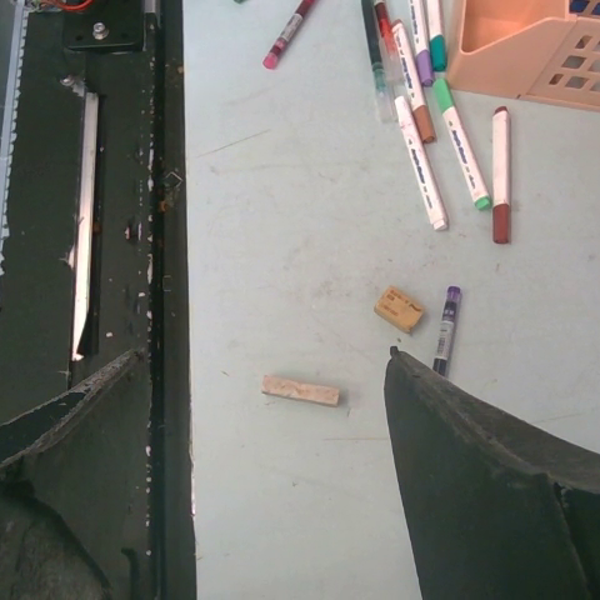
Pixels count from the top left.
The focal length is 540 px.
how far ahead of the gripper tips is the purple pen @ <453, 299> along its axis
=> Roughly 7.0 inches
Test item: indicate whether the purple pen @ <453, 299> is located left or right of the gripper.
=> Right
